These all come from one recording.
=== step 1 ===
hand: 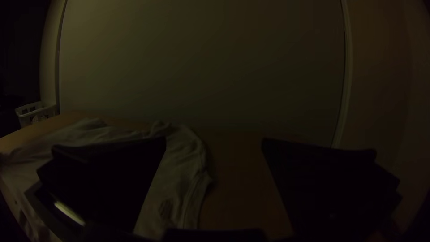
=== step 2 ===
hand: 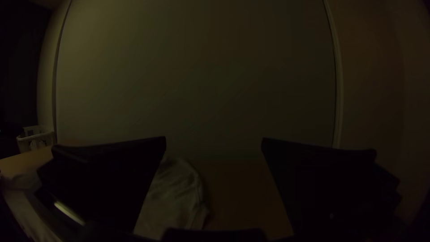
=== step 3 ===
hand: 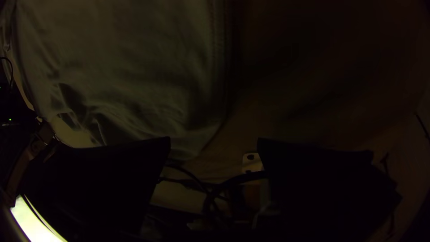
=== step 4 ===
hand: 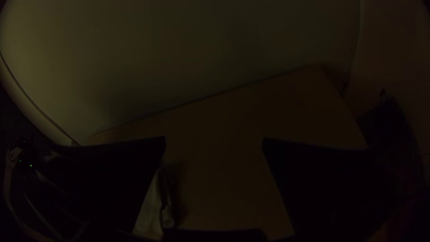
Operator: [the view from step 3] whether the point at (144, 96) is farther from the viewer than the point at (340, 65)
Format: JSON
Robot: {"value": true}
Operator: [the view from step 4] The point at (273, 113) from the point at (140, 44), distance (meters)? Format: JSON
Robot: {"value_m": 0.424}
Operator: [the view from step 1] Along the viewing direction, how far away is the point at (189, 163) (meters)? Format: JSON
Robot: {"value_m": 0.334}
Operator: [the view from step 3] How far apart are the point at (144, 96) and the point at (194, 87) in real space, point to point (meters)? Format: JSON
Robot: {"value_m": 0.045}
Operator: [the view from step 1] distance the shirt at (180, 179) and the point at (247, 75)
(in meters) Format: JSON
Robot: {"value_m": 0.425}
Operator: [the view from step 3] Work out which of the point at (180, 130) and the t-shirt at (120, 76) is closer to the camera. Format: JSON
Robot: {"value": "t-shirt at (120, 76)"}
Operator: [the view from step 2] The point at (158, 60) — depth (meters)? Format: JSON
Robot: {"value_m": 0.597}
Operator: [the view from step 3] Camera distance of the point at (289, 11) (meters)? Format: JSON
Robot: {"value_m": 0.066}
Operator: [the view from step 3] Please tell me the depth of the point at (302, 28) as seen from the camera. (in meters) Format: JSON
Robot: {"value_m": 0.071}
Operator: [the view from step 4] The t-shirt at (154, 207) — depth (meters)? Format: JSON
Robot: {"value_m": 0.311}
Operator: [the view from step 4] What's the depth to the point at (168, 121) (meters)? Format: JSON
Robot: {"value_m": 0.527}
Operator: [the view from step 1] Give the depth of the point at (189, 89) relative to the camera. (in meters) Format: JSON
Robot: {"value_m": 0.591}
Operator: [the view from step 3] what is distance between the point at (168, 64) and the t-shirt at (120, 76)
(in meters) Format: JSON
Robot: {"value_m": 0.047}
